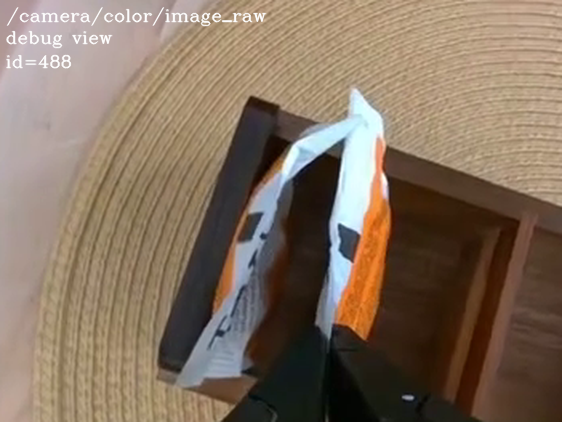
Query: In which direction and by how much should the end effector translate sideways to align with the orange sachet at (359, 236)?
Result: About 0.6 cm right.
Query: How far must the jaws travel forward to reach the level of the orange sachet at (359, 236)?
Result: Close to 1.7 cm.
